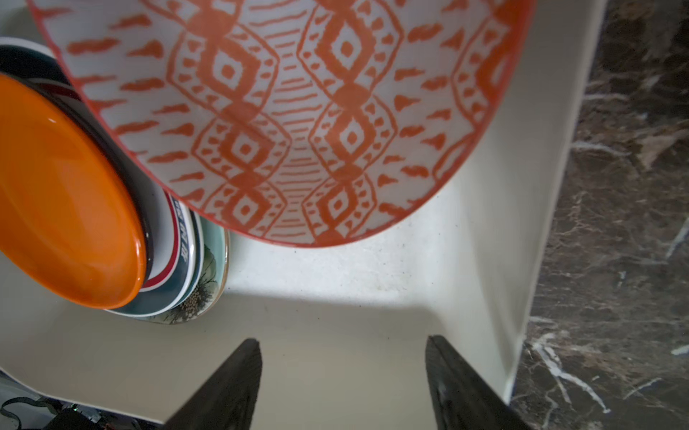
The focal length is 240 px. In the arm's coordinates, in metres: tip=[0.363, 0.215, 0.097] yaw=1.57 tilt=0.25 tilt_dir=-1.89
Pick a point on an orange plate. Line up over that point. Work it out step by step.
Orange plate: pixel (70, 226)
Going straight down, the gripper lands at: (369, 244)
Gap right in the image ≈ -0.212 m
Gap up in the image ≈ 0.008 m
Image right, in the arm's axes = (cos(yaw), sin(yaw)) = (cos(1.57), sin(1.57)) = (0.001, 1.000)
Image up, in the arm's axes = (-sin(yaw), cos(yaw)) = (-1.000, 0.001)
Move = gap right × image right + gap up × image up = -0.212 × (0.001, 1.000) + 0.008 × (-1.000, 0.001) = (-0.008, -0.212) m
New position = tip + move = (0.363, 0.215) + (-0.008, -0.212) = (0.355, 0.003) m
Distance to move = √((-0.008)² + (-0.212)²) = 0.212 m
Already lined up (within 0.02 m)? 0.212 ≥ 0.02, so no
